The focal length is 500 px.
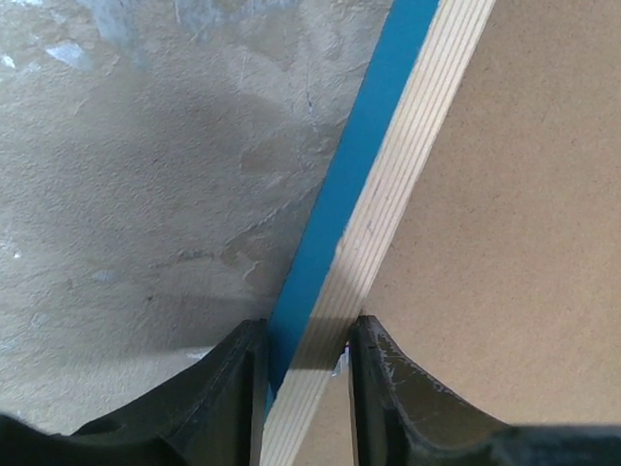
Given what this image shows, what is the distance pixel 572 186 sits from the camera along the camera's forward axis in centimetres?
16.5

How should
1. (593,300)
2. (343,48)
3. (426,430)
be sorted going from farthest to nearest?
(593,300)
(343,48)
(426,430)

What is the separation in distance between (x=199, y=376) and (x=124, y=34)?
0.073m

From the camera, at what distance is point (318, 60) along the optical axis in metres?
0.125

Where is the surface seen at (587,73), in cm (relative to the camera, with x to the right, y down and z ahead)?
(8.5, -4.9, 14.7)

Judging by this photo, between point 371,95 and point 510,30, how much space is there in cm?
4.4

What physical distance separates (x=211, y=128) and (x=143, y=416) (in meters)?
0.071

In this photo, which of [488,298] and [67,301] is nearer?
[67,301]

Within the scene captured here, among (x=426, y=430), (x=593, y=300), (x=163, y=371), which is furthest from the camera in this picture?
(x=593, y=300)

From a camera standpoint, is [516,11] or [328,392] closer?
[516,11]

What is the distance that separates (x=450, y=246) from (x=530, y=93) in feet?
0.169

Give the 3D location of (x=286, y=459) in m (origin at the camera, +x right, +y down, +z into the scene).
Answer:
(-0.007, 0.070, 0.152)

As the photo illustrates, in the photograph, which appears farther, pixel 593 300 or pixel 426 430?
pixel 593 300

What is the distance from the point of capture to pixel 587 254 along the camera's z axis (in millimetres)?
182

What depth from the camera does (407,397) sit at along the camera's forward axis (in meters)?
0.084

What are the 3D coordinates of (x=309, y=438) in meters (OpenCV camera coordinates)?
(0.000, 0.072, 0.173)

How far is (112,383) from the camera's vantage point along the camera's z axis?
14.2cm

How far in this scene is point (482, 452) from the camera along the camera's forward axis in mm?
36

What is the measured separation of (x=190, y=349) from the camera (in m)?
0.146

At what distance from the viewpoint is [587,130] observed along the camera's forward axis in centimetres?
15.7

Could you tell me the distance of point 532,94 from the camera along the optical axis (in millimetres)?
144

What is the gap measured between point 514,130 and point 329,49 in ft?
0.206

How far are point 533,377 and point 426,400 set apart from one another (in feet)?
0.477
